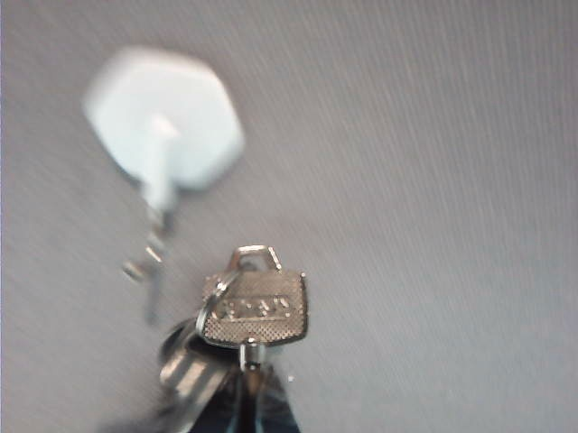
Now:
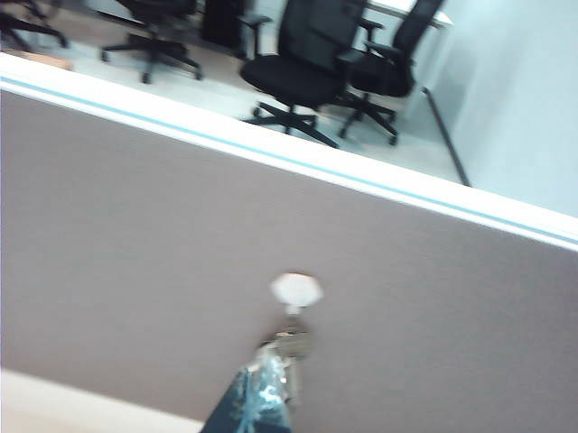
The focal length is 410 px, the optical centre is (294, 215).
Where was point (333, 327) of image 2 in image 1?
[278, 253]
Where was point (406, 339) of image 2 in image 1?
[458, 269]
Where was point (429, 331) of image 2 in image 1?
[519, 240]
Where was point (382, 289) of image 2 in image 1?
[425, 102]
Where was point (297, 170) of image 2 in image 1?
out of view
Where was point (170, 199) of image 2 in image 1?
out of view
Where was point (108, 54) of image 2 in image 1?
out of view
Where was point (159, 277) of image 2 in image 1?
out of view
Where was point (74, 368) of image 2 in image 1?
out of view
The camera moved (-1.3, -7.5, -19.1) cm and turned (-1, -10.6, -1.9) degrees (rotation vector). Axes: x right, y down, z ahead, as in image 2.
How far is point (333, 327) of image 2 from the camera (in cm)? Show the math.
In image 1: (278, 253)
Lens distortion: small
With the camera's turn undone = (278, 253) rotated by (1, 10.6, 1.9) degrees = (353, 247)
Disparity in y = 247 - 327 = -80 px
Pixels from centre = 247 - 215 = 32 px
Depth = (focal length * move down - pixels from centre * move ahead) / disparity = (410 * (-7.5) - 32 * (-19.1)) / (-80) = (-3075 - (-611.2)) / (-80) = -2463.8 / (-80) = 30.8 cm
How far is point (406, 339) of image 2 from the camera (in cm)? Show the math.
In image 1: (458, 269)
Lens distortion: small
With the camera's turn undone = (458, 269) rotated by (1, 10.6, 1.9) degrees = (552, 274)
Disparity in x = 552 - 406 = 146 px
Pixels from centre = 552 - 294 = 258 px
Depth = (focal length * move right - pixels from centre * move ahead) / disparity = (410 * (-1.3) - 258 * (-19.1)) / 146 = (-533 - (-4927.8)) / 146 = 4394.8 / 146 = 30.1 cm
